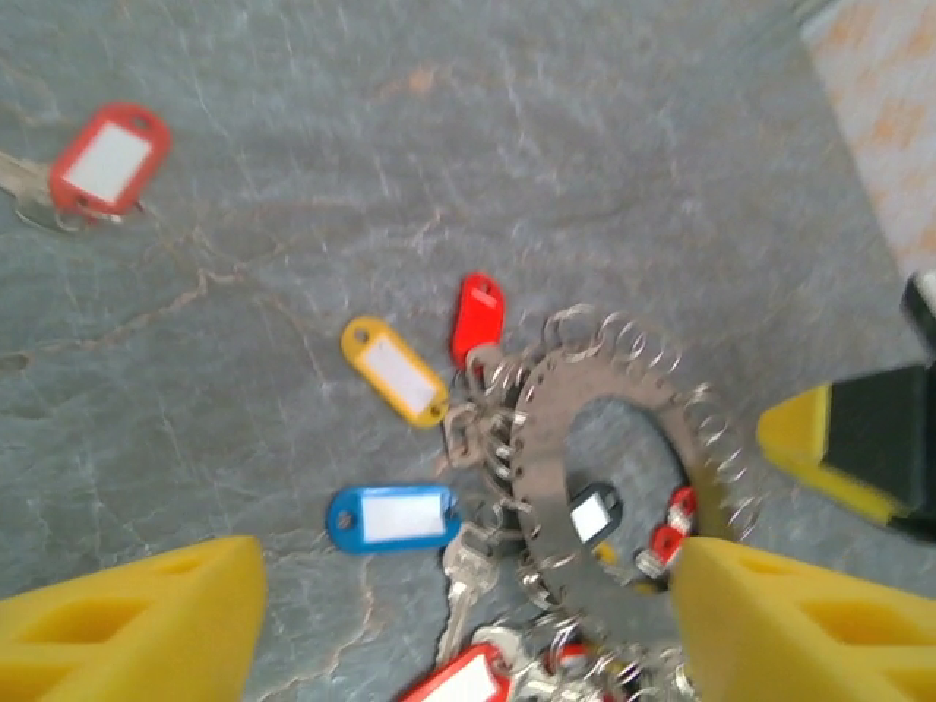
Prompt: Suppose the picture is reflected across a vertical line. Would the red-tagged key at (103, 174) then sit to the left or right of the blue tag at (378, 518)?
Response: Right.

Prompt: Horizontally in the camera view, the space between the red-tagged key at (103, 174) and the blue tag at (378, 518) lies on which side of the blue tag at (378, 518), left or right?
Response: Left.

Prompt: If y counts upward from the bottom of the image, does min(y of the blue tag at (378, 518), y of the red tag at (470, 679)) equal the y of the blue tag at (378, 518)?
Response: No.

